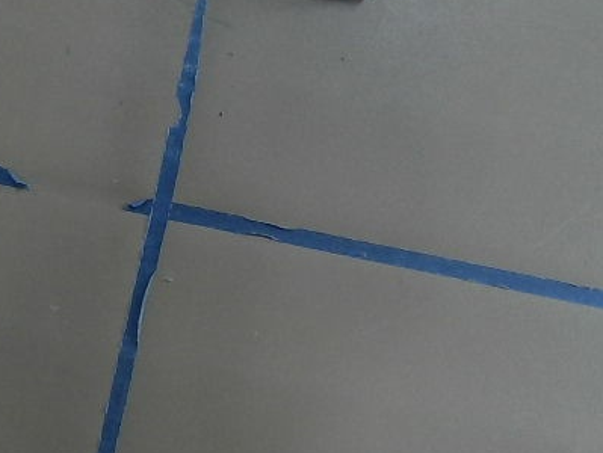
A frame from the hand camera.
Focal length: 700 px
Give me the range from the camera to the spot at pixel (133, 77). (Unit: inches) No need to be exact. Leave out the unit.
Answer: 15
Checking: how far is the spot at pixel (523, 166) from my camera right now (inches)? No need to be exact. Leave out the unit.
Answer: 15
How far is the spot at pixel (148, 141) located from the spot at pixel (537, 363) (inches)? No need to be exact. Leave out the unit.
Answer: 10
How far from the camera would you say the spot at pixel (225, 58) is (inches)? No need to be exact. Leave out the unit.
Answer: 15
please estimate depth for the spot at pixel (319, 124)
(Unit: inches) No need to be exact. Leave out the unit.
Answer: 15
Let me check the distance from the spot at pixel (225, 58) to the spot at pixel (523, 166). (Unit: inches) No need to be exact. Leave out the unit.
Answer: 7
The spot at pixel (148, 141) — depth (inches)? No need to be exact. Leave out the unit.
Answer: 15
